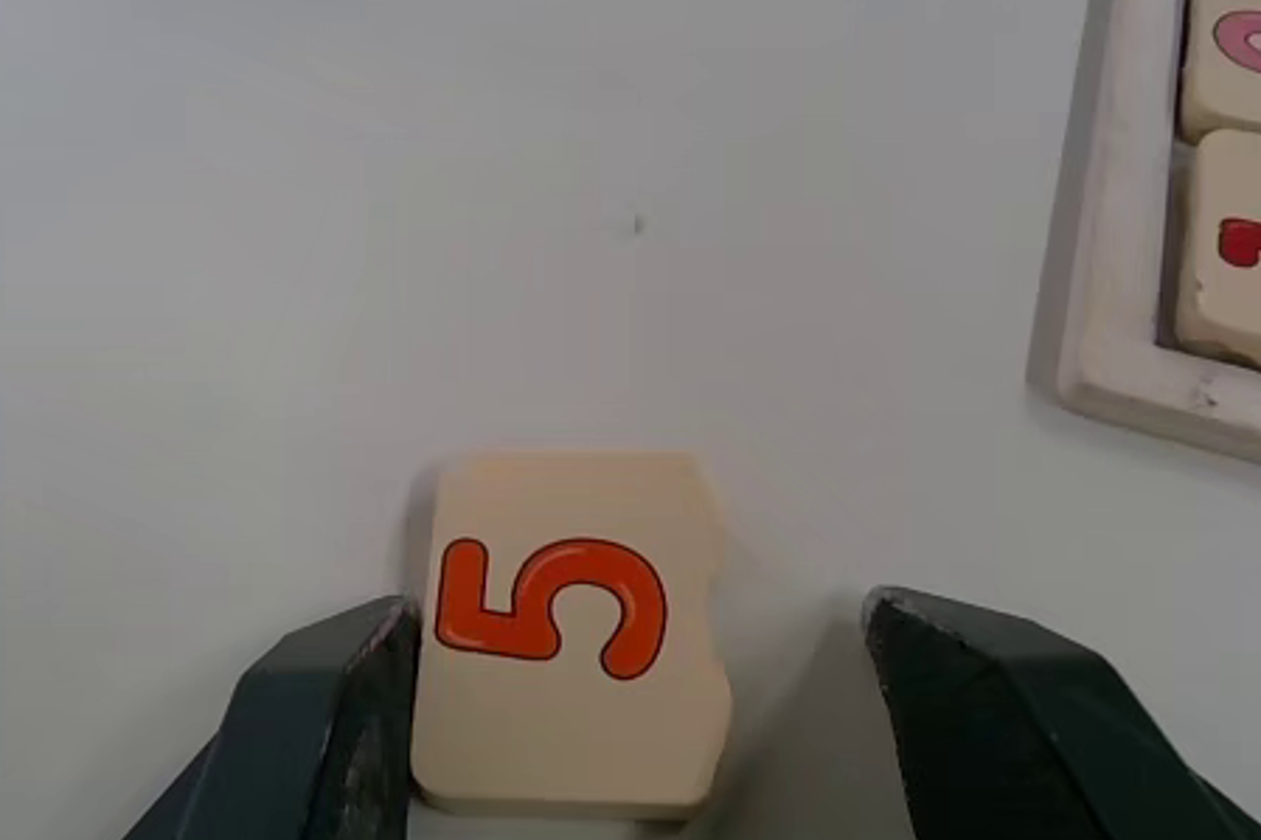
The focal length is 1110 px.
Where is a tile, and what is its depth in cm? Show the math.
Pixel: (574, 698)
Endpoints: (428, 634), (709, 634)
Size in pixels = 709 - 428 = 281 px
Real size ≈ 2.5 cm
Distance = focal length * real size / size in pixels = 1110 * 2.5 / 281 = 9.9 cm
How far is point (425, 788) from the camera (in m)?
0.092
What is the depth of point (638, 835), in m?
0.094
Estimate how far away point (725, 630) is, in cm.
10.2
